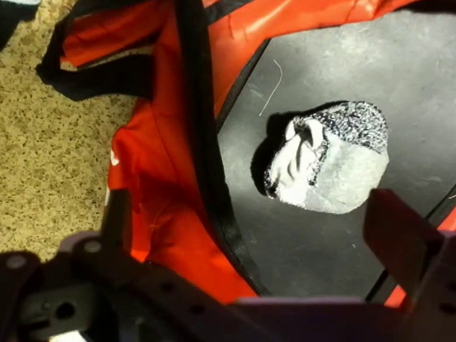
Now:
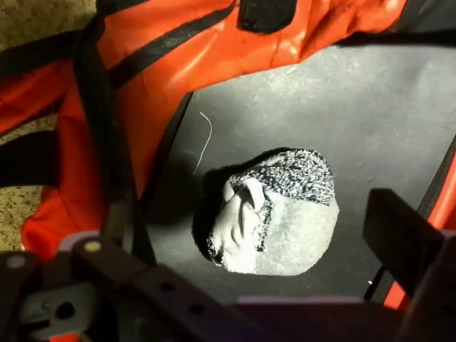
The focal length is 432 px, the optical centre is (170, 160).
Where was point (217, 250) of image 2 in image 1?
[272, 182]
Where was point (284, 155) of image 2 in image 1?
[345, 105]
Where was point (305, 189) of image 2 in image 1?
[361, 135]
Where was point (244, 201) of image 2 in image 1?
[303, 140]
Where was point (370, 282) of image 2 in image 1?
hidden
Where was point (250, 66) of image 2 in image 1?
[327, 19]
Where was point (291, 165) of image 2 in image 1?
[351, 113]
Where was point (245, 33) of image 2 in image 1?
out of view
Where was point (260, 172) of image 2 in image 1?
[322, 116]
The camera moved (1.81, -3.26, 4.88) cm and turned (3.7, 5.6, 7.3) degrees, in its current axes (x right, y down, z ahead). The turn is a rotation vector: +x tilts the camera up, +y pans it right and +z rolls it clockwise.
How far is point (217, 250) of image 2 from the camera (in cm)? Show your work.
In image 1: (272, 182)
Lens distortion: small
Corrected for the turn = (272, 182) rotated by (-3.7, -5.6, -7.3) degrees = (232, 199)
Shift in y = 199 - 250 = -51 px
Pixels from centre = 199 - 160 = 39 px
Depth = (focal length × move down - pixels from centre × move ahead) / shift = (432 × (-3.26) - 39 × 4.88) / (-51) = (-1408.32 - 190.32) / (-51) = -1598.64 / (-51) = 31.3 cm
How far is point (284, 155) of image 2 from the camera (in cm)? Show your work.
In image 1: (345, 105)
Lens distortion: small
Corrected for the turn = (345, 105) rotated by (-3.7, -5.6, -7.3) degrees = (290, 116)
Shift in y = 116 - 155 = -39 px
Pixels from centre = 116 - 160 = -44 px
Depth = (focal length × move down - pixels from centre × move ahead) / shift = (432 × (-3.26) - (-44) × 4.88) / (-39) = (-1408.32 - (-214.72)) / (-39) = -1193.6 / (-39) = 30.6 cm
